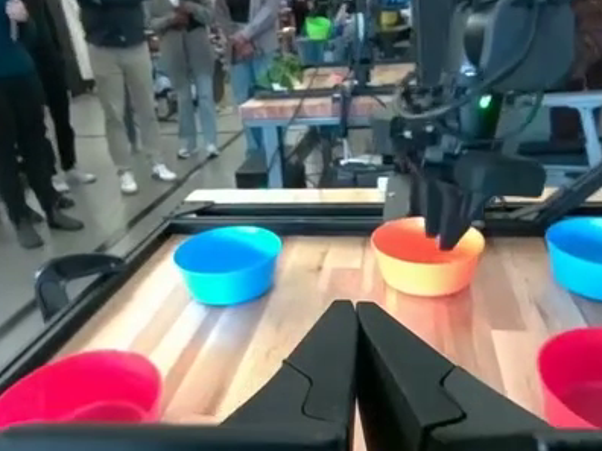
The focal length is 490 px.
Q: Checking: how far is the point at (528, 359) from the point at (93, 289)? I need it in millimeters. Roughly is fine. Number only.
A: 462
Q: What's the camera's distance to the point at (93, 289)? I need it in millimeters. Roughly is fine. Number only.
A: 566
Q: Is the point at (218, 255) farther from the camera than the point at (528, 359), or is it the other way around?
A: point at (218, 255)
